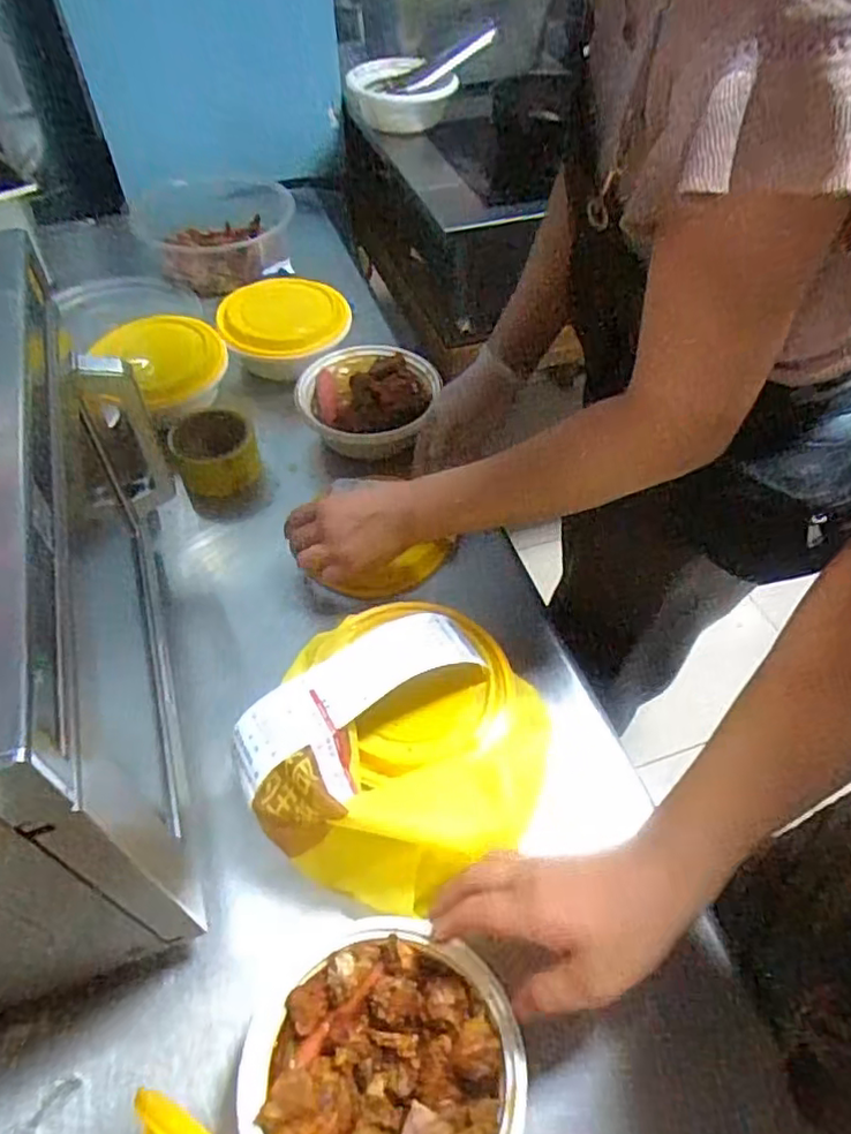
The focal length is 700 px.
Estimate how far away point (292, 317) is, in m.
0.866
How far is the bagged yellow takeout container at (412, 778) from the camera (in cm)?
54.5
